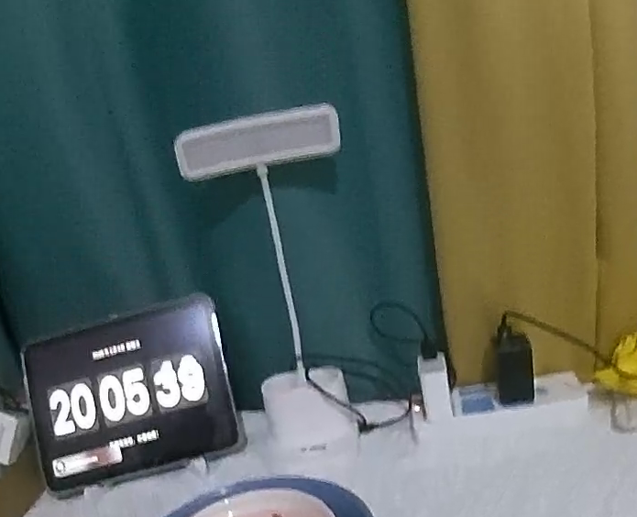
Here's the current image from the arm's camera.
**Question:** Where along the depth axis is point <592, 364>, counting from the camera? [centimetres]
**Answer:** About 56.9 centimetres

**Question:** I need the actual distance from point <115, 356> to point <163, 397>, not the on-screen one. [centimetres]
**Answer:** About 7.6 centimetres

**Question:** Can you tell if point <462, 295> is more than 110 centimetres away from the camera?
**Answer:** No

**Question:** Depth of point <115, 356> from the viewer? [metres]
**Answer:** About 0.610 metres

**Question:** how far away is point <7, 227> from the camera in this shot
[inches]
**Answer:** About 25.5 inches

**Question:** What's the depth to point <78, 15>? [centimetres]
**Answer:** About 58.3 centimetres

